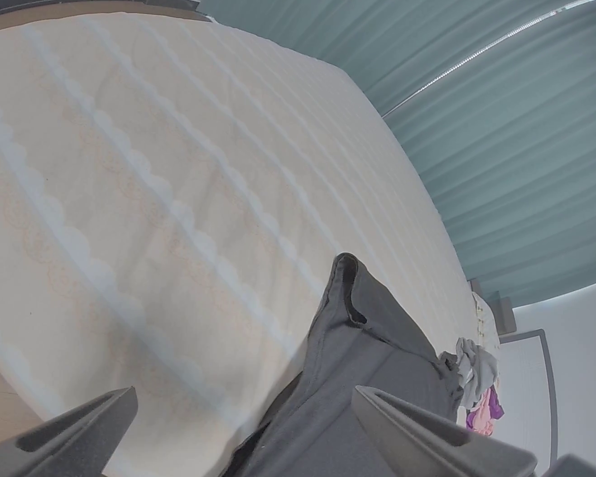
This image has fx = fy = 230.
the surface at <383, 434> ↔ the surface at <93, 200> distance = 8.1 inches
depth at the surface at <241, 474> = 4.4 inches
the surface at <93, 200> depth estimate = 4.9 inches
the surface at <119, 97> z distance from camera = 6.7 inches
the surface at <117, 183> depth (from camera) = 5.6 inches
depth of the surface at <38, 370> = 2.6 inches
